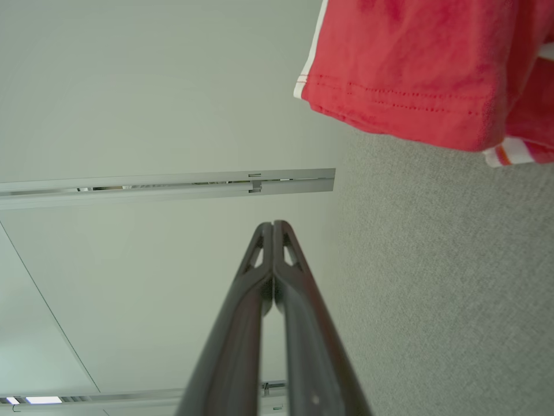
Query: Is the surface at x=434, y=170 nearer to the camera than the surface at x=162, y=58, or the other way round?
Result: surface at x=434, y=170
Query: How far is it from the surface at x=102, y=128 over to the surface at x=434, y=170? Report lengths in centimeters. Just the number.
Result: 76.4
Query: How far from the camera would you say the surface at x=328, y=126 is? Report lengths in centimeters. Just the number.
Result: 74.5
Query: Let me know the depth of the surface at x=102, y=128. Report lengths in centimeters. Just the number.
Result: 69.7
